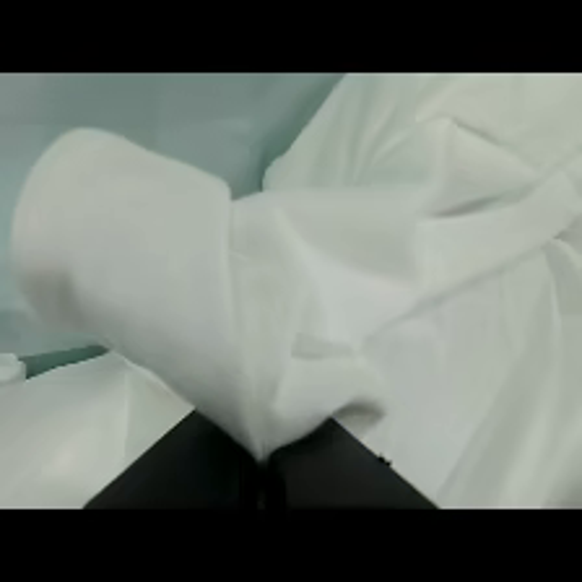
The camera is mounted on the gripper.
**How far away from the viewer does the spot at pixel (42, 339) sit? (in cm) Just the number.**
22.0

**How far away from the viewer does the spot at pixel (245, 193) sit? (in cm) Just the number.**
25.2

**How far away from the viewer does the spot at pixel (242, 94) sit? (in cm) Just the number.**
23.9

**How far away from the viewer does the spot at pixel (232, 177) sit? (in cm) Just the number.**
24.7

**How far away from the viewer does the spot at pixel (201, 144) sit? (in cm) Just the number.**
23.5

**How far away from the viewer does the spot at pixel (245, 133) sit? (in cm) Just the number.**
24.5

